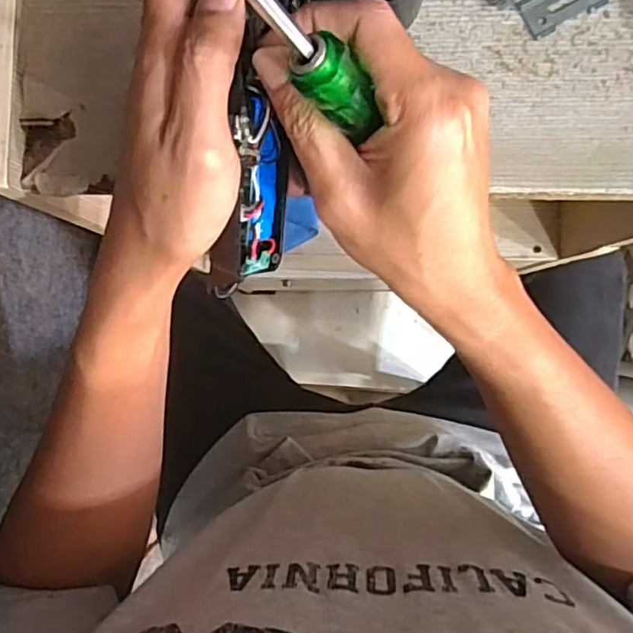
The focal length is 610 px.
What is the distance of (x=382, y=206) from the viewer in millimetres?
247

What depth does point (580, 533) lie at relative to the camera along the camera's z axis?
35.4 cm

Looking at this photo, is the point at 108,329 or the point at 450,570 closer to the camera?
the point at 108,329

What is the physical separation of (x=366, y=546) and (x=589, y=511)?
0.401 feet

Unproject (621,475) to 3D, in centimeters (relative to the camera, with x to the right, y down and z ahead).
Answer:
(15.8, 8.3, 33.0)

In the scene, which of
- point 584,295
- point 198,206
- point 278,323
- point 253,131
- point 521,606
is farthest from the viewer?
point 278,323

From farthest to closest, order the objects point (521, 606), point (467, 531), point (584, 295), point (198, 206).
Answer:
point (584, 295) > point (467, 531) > point (521, 606) > point (198, 206)

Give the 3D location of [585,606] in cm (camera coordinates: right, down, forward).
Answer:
(13.0, 14.1, 31.0)

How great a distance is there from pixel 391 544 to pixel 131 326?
19.7 centimetres

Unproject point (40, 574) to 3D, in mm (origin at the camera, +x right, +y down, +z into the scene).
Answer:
(-163, 151, 355)

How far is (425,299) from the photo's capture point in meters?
0.275

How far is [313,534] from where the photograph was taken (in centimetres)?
37.5

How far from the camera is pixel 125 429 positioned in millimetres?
328

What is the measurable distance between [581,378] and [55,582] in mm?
319

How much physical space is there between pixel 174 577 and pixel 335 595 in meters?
0.091

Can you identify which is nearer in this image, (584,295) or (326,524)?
(326,524)

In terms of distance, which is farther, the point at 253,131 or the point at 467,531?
the point at 467,531

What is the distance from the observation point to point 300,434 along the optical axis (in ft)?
1.946

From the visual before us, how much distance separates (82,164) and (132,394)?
0.124m

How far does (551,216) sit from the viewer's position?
0.574 m

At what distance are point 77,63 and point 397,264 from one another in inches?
8.15

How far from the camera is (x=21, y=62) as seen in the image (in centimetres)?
30.9

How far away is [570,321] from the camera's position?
2.206ft
